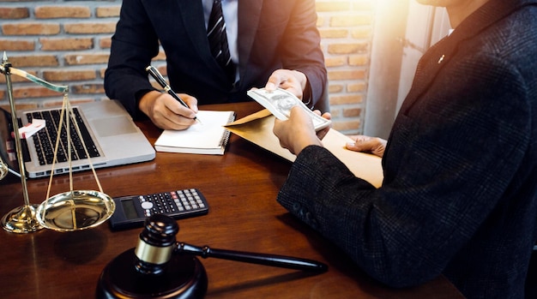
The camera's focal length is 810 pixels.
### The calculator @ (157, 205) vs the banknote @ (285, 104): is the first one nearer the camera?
Yes

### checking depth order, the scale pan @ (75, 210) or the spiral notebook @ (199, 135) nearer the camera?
The scale pan

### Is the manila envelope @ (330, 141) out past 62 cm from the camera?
Yes

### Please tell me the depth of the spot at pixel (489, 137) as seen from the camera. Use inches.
Around 37.0 in

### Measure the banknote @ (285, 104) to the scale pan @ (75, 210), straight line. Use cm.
Around 41.6 cm

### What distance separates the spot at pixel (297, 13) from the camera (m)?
Around 1.745 m

